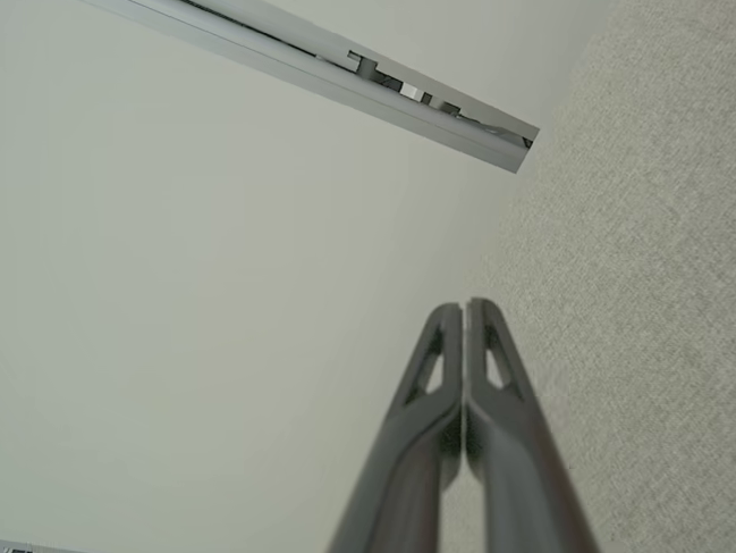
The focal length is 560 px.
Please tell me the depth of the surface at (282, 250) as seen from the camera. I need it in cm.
The camera is 71.1 cm from the surface at (282, 250).
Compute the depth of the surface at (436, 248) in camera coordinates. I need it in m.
0.720 m, roughly.
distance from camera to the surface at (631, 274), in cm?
I'd say 21.0 cm.
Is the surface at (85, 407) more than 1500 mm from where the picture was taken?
no
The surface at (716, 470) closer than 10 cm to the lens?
no
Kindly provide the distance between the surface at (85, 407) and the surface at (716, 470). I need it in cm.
approx 84.1 cm
